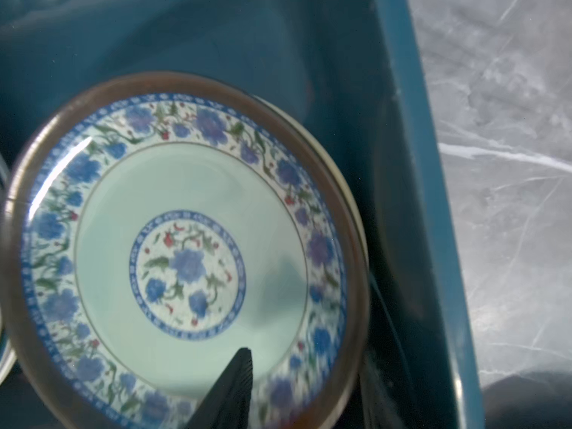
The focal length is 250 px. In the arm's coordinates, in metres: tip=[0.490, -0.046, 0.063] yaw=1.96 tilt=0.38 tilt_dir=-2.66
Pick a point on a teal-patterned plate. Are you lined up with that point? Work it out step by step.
Teal-patterned plate: pixel (187, 251)
Going straight down, the gripper lands at: (303, 351)
Gap right in the image ~ -0.050 m
Gap up in the image ~ 0.034 m
Image right, in the arm's axes = (cos(yaw), sin(yaw)) = (cos(1.96), sin(1.96)) = (-0.379, 0.925)
Image up, in the arm's axes = (-sin(yaw), cos(yaw)) = (-0.925, -0.379)
Move = gap right * image right + gap up * image up = -0.050 * (-0.379, 0.925) + 0.034 * (-0.925, -0.379) = (-0.013, -0.059) m
New position = tip + move = (0.490, -0.046) + (-0.013, -0.059) = (0.477, -0.105) m
Length of the move = sqrt((-0.013)**2 + (-0.059)**2) = 0.060 m
Lined up (within 0.02 m)? 0.060 >= 0.02, so no
